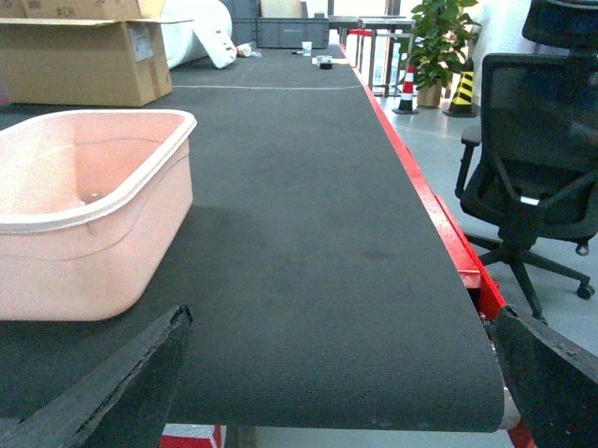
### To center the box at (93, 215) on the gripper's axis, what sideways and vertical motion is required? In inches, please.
left 7.0in; down 2.6in

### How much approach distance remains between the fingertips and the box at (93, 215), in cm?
18.2cm

